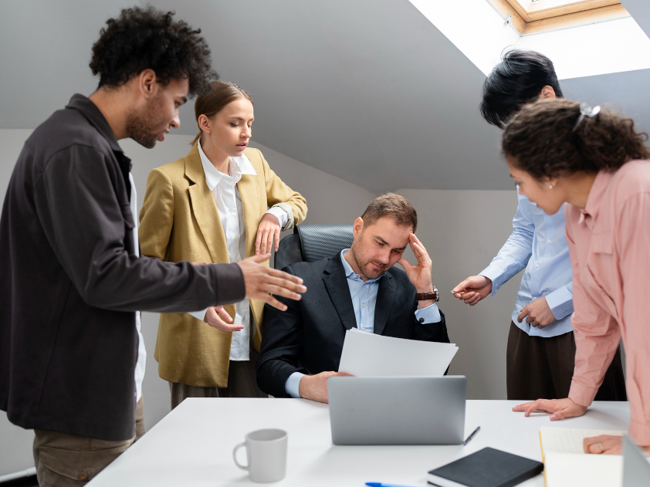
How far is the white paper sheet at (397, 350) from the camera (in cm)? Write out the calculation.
Endpoints: (342, 350), (447, 366)
Real span: about 24.8 cm
Span in pixels = sqrt((447 - 342)^2 + (366 - 350)^2) = 106 px
Focal length: about 590 px
Distance = focal length * real span / span in pixels = 590 * 24.8 / 106 = 138.0 cm
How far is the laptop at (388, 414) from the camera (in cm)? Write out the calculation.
Endpoints: (328, 408), (465, 408)
Real span: about 28.4 cm
Span in pixels = 465 - 328 = 137 px
Distance = focal length * real span / span in pixels = 590 * 28.4 / 137 = 122.3 cm
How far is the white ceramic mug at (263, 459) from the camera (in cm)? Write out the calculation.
Endpoints: (232, 455), (286, 455)
Real span: about 9.9 cm
Span in pixels = 286 - 232 = 54 px
Distance = focal length * real span / span in pixels = 590 * 9.9 / 54 = 108.2 cm
